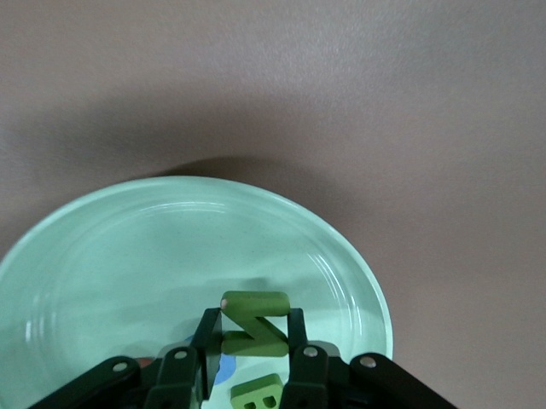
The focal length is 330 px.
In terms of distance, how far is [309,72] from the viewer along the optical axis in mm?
148

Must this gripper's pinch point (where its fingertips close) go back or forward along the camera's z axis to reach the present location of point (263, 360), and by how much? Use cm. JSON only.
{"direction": "forward", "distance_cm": 2.3}

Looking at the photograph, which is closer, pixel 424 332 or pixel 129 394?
pixel 129 394

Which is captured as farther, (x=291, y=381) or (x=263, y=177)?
(x=263, y=177)

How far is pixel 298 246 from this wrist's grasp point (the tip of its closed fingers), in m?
0.045

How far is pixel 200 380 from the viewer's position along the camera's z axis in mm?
119

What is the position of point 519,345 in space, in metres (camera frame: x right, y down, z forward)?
(0.149, 0.085, 0.199)

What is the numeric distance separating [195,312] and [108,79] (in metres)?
0.121

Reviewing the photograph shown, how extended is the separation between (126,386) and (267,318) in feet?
0.256

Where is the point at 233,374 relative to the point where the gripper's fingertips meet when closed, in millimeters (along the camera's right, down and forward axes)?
(-13, 37, 25)

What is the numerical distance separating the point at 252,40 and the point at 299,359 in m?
0.130

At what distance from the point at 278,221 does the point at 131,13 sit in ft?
0.363

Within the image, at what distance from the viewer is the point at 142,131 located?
0.152 metres

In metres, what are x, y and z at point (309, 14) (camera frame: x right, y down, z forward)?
(0.015, -0.083, 0.141)

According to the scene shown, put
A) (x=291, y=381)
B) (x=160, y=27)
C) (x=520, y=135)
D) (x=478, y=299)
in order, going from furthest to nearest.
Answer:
(x=478, y=299)
(x=520, y=135)
(x=160, y=27)
(x=291, y=381)

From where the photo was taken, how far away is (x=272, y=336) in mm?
149

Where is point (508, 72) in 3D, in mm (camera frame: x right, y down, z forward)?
(108, -62, 152)

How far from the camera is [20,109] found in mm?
147

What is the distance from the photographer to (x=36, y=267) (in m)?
0.152

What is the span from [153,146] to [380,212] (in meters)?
0.116

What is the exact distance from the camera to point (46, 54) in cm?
14.1

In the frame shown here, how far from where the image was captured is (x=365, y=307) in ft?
0.546

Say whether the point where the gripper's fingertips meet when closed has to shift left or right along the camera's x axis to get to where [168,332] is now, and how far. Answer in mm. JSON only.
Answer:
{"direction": "left", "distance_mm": 47}

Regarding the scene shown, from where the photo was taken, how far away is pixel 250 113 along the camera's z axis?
0.152 meters

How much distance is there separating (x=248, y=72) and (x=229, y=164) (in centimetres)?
4.2

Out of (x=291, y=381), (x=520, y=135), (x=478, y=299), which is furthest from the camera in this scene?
(x=478, y=299)
